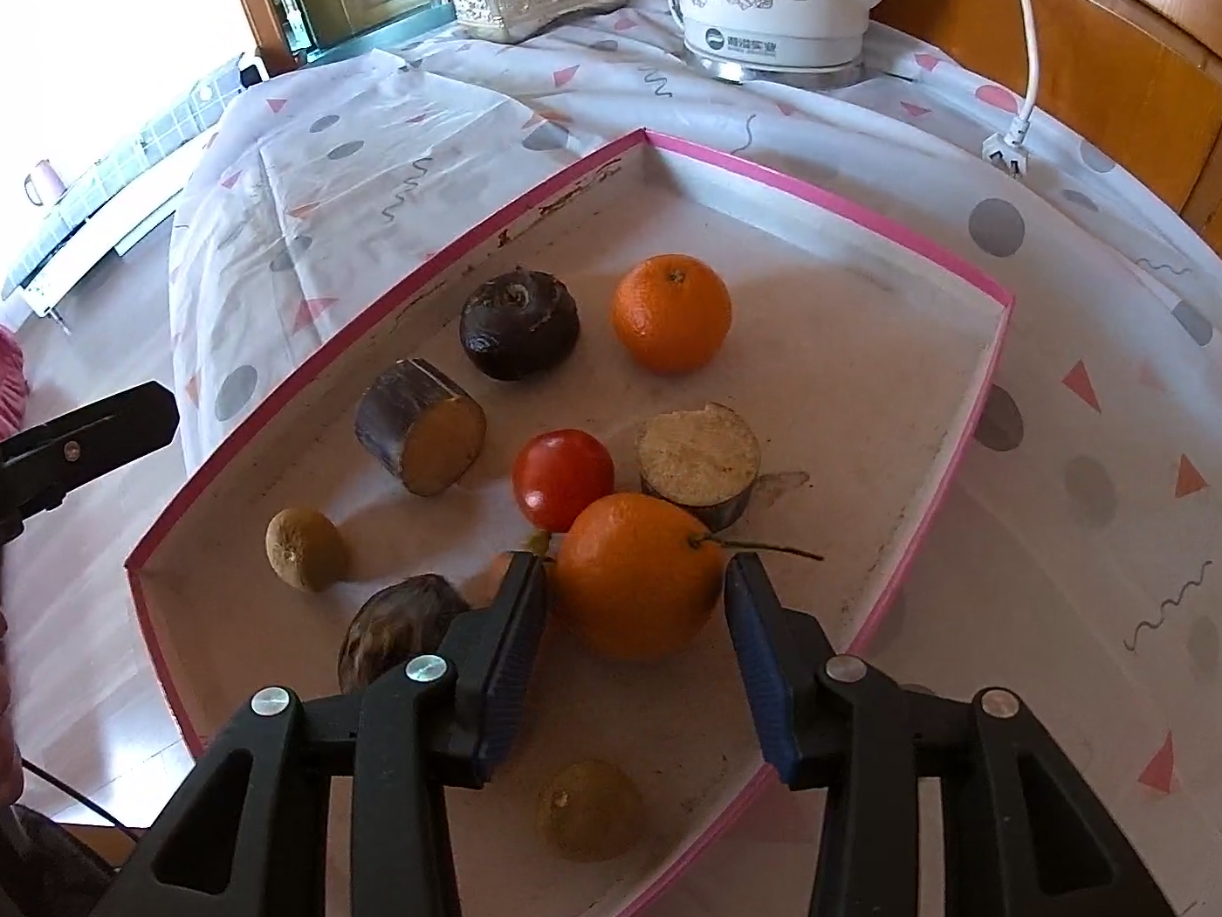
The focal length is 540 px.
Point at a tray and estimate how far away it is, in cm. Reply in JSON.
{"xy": [935, 251], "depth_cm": 18.1}
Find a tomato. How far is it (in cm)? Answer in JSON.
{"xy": [561, 479], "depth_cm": 14.4}
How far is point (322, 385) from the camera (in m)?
0.179
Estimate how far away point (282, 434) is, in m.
0.172
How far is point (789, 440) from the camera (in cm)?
17.2
